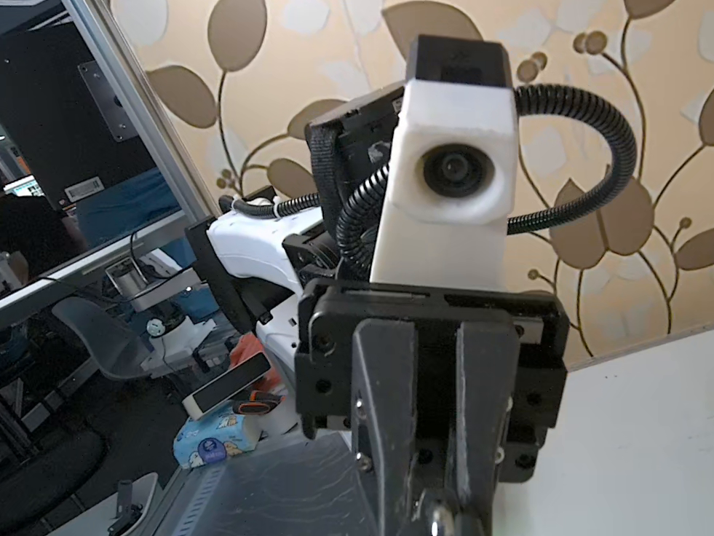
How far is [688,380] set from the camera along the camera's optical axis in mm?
582

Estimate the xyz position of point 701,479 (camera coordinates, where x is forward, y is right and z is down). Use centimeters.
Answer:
(47.2, 37.1, 21.5)

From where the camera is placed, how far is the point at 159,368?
1.439m

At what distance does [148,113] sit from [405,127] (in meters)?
0.698

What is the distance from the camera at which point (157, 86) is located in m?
0.741

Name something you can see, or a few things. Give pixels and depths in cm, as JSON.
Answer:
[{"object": "chrome shackle", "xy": [436, 531], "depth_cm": 9.0}]

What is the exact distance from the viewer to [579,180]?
660 millimetres

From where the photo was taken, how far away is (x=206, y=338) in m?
1.424

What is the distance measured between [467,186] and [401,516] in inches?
3.29

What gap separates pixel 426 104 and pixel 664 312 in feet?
2.494

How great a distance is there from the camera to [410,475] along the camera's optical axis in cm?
13.0

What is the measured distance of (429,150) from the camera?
129 millimetres

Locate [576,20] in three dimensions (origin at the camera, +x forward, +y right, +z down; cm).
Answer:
(58.6, 28.2, -29.6)

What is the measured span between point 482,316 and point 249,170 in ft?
2.110

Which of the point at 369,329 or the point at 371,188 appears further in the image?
the point at 371,188

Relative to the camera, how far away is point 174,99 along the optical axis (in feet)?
2.439

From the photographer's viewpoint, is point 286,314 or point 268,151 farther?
point 268,151

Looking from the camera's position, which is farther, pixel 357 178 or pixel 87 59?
pixel 87 59
